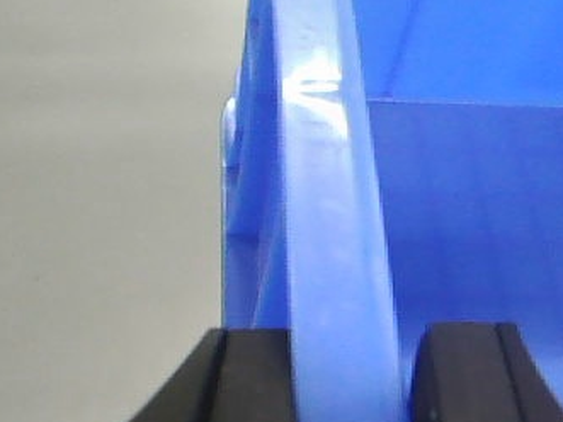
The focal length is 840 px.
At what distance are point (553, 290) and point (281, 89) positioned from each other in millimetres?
226

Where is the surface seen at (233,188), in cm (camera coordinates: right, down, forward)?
(-1.9, -0.9, 34.1)

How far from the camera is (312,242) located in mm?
113

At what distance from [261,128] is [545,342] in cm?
14.3

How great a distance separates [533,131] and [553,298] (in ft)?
0.28

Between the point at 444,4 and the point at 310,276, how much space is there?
23.5 cm

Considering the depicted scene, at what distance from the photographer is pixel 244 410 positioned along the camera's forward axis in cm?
9.8

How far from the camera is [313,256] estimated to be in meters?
0.11

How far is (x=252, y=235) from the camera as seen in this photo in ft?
1.06

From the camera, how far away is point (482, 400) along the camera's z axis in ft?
0.31

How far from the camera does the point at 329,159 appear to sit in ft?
0.39

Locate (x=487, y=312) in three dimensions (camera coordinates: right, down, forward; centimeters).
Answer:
(7.7, 3.8, 31.3)

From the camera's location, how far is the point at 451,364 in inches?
4.02

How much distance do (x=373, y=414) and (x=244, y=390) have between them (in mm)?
16

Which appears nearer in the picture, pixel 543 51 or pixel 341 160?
pixel 341 160

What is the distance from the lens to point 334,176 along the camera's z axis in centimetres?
11.8

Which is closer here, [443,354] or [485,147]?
[443,354]

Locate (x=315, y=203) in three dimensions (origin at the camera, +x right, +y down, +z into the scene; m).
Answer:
(0.005, -0.001, 0.115)

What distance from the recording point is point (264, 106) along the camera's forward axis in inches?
9.10

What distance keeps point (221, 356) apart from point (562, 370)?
0.24m
